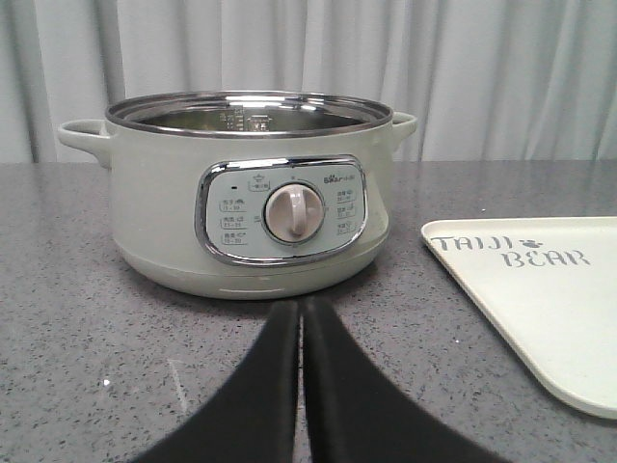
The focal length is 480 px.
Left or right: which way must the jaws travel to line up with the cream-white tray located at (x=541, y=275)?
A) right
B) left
A)
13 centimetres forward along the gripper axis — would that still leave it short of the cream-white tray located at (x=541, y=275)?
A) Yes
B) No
A)
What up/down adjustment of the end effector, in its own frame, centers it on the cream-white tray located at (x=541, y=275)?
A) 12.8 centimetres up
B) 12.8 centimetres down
B)
